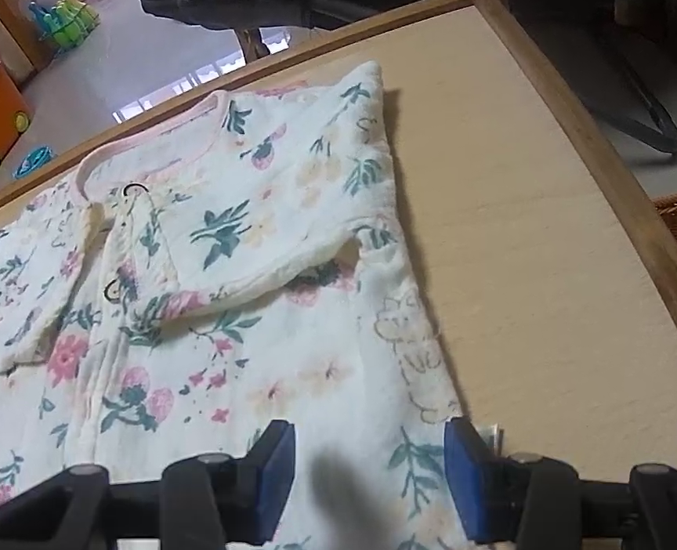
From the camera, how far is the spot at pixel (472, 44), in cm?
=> Close to 32.1 centimetres.
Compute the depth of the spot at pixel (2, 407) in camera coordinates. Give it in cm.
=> Its depth is about 26.1 centimetres.
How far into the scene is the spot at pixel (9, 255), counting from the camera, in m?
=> Its depth is about 0.341 metres.
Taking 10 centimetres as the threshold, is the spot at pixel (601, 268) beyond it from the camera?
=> Yes
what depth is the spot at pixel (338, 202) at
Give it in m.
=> It's 0.246 metres away.
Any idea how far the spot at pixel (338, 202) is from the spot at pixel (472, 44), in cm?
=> My estimate is 15.2 centimetres.
